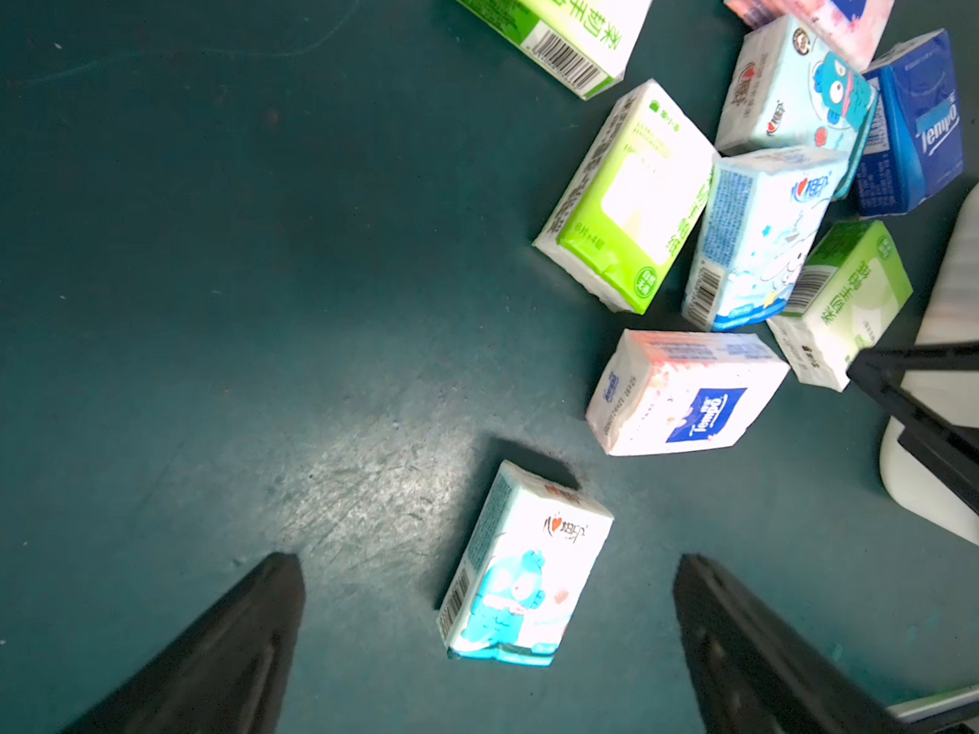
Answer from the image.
Reading the picture downward from its upper edge, which comes last, the green packet seen at (626, 213) or the light blue cartoon packet seen at (541, 527)?
Answer: the light blue cartoon packet
Once the picture is rotated 180 degrees, which would have the larger top-origin y pixel value, the green packet seen at (626, 213) or the light blue cartoon packet seen at (541, 527)?
Answer: the green packet
